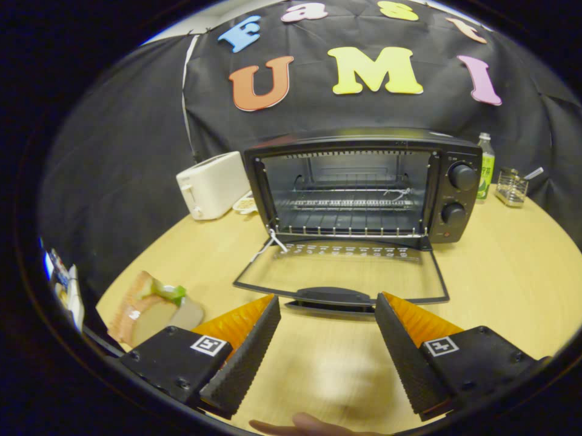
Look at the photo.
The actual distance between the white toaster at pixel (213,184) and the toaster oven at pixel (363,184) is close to 37.3 cm.
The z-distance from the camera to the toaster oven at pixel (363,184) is 44.6 cm.
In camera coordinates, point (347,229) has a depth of 30.7 cm.
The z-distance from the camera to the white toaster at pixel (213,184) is 47.6 cm.
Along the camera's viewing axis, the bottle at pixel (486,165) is 26.6 cm out.
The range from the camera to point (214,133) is 78.8 cm.
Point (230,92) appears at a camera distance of 68.1 cm.
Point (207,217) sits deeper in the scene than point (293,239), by 18.2 cm.
